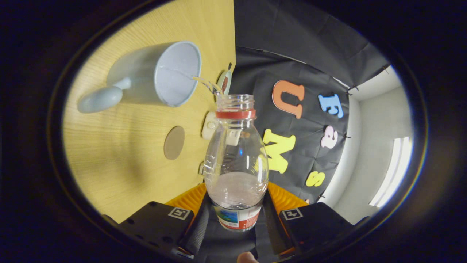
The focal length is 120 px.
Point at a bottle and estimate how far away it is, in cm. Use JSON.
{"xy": [235, 172], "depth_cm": 9.1}
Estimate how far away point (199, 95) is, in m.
0.41
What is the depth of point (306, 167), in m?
0.95
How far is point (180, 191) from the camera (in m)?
0.40
